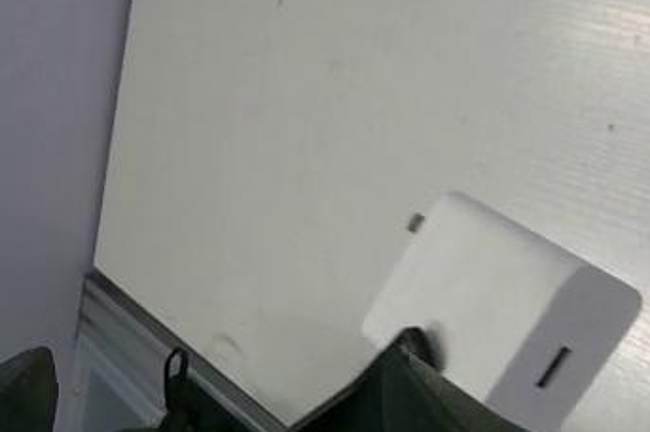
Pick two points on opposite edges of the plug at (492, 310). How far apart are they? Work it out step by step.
Actual size ≈ 6.2 cm
Edge pixels: (401, 259), (599, 369)
Apparent size = sqrt((599 - 401)^2 + (369 - 259)^2) = 227 px
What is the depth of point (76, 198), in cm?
78.6
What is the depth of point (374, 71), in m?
0.497
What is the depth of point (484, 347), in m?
0.189
